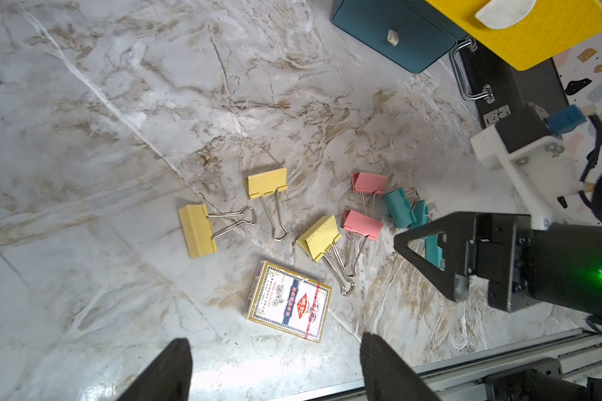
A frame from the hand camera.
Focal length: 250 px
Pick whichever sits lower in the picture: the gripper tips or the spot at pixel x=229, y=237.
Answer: the gripper tips
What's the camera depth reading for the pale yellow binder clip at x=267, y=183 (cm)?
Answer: 29.5 cm
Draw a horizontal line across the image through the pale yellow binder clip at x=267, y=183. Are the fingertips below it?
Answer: yes
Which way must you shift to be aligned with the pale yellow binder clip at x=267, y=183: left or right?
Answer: left
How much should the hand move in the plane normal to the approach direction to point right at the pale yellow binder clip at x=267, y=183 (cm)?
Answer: left 1.0 cm; down 2.2 cm
